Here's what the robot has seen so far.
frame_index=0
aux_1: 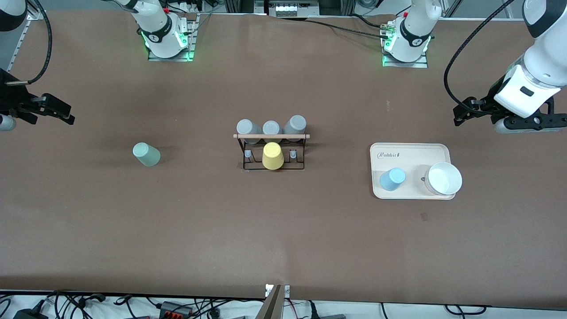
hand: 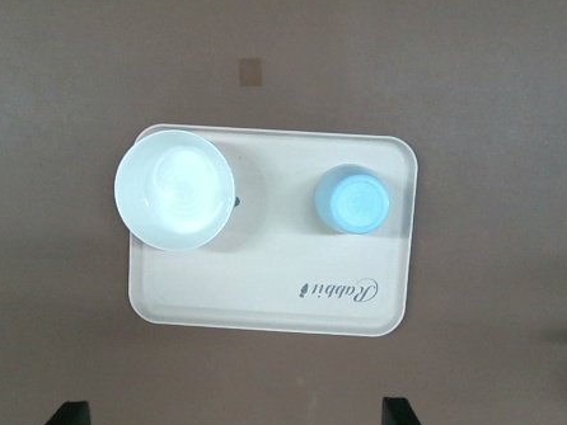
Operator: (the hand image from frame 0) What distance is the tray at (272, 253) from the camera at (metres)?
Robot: roughly 0.543 metres
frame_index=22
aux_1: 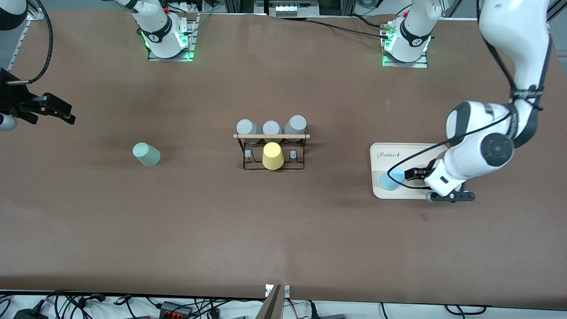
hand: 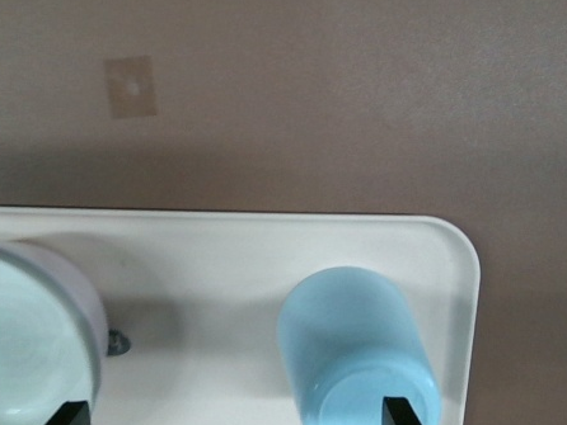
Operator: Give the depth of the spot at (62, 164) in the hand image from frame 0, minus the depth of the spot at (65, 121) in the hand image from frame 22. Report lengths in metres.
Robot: 0.285 metres
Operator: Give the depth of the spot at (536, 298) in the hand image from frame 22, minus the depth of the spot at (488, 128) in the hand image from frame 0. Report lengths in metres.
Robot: -0.257 metres
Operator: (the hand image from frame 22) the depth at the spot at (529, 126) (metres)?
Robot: roughly 0.261 metres
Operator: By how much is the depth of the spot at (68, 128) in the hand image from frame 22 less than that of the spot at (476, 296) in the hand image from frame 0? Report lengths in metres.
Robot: 0.301 metres
